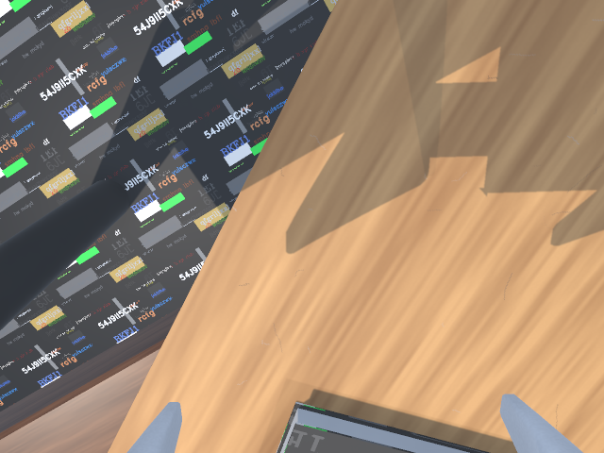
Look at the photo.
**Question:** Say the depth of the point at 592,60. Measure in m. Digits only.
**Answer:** 0.166

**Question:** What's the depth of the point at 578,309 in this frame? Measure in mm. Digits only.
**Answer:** 196

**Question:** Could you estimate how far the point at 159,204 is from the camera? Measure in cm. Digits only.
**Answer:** 110.0

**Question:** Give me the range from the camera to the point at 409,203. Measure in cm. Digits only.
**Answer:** 18.1

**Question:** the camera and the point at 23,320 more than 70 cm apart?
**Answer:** Yes

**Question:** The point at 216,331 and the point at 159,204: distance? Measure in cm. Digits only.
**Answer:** 94.9

